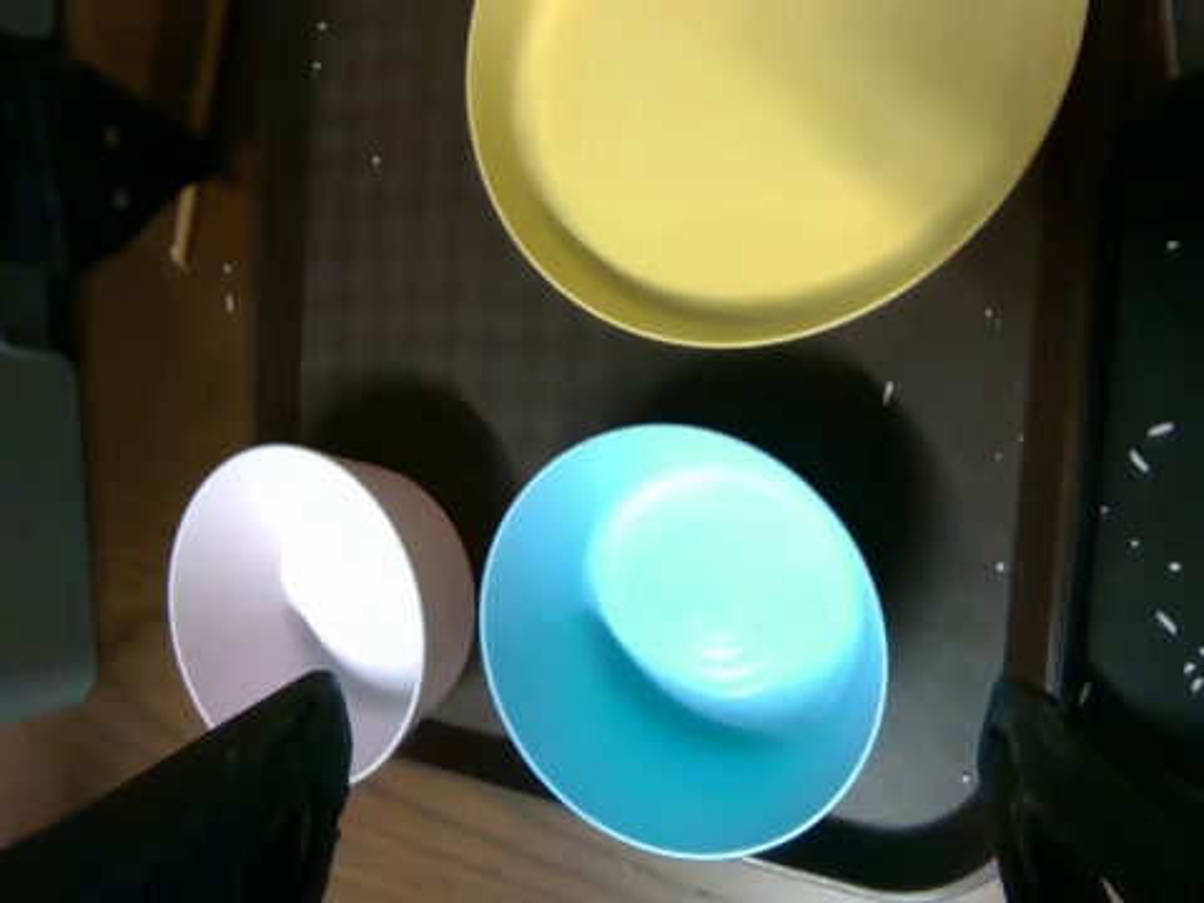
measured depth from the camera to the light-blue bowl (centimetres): 27.0
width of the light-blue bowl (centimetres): 12.6
